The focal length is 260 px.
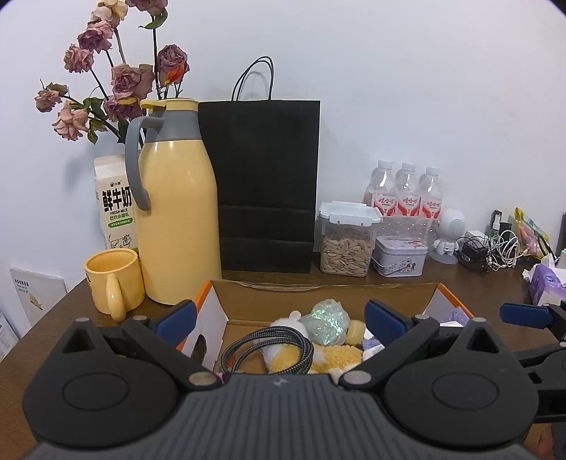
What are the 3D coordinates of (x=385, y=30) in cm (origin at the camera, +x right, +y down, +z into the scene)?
(24.7, -48.9, 45.0)

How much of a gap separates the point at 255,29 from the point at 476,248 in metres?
0.762

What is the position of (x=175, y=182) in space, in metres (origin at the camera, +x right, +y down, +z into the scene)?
(-0.146, -0.074, 0.339)

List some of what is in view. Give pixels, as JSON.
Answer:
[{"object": "braided cable", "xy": [269, 340]}]

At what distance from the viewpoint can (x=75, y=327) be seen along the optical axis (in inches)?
2.81

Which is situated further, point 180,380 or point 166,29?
point 166,29

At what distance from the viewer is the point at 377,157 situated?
564mm

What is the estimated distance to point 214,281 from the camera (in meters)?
0.334

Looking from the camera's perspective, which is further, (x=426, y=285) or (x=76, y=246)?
(x=76, y=246)

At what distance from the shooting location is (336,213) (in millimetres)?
474

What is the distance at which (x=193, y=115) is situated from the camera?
0.350 m

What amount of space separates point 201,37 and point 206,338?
61.6 centimetres

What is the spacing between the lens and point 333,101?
52.2 cm

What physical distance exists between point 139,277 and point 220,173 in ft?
0.780

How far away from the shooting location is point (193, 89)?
510mm

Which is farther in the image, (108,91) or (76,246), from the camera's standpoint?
(76,246)

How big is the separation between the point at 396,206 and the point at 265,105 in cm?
35.1

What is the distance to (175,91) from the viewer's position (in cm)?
38.0
